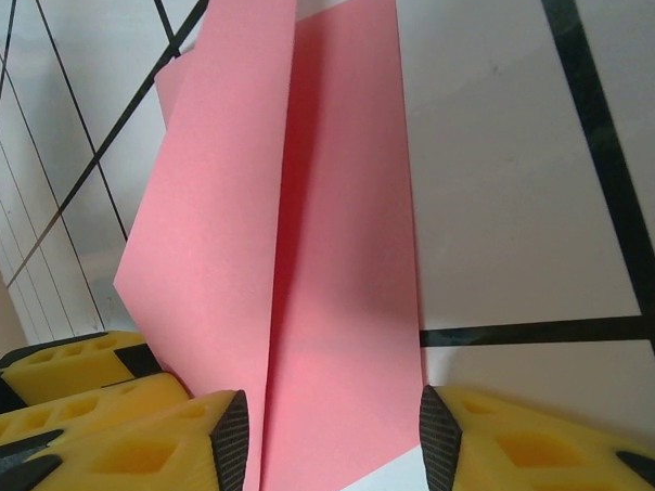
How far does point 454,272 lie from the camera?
86 millimetres

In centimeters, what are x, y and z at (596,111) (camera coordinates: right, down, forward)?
(3.9, -1.9, 6.2)

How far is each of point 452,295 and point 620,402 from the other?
3.3cm

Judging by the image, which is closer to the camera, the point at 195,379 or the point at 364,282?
the point at 364,282

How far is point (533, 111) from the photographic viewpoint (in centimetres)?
6.8

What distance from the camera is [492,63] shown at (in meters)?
0.070

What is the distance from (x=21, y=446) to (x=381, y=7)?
0.451 feet

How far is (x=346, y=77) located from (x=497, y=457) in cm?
7.5

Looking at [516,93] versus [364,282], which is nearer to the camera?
[516,93]

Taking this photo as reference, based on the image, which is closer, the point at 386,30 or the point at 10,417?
the point at 386,30

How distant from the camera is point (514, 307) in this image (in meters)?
0.079

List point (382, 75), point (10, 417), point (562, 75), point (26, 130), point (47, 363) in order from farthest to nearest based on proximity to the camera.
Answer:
point (26, 130), point (47, 363), point (10, 417), point (382, 75), point (562, 75)

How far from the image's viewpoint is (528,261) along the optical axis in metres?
0.075

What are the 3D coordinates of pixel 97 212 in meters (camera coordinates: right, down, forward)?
(-0.124, -0.017, 0.228)

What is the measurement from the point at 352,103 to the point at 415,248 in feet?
0.110

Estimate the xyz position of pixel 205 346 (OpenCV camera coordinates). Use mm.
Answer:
(-39, 32, 135)

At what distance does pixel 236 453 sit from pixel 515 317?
0.208ft

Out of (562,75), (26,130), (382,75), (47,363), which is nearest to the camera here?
(562,75)

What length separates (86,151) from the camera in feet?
0.701

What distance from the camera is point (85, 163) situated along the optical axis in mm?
220

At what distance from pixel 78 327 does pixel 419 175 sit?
34.3 cm

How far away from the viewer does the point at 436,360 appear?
95mm

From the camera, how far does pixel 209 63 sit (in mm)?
105
